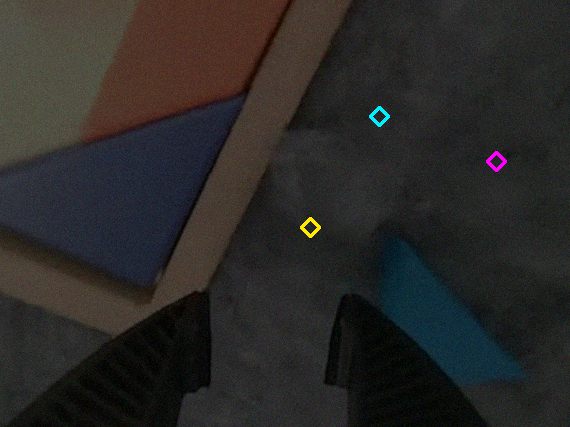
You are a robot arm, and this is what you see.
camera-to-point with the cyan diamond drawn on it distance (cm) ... 13.6
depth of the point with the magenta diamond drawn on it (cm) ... 14.1
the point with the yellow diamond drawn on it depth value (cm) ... 14.2
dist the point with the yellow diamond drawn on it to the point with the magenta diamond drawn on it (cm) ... 4.4
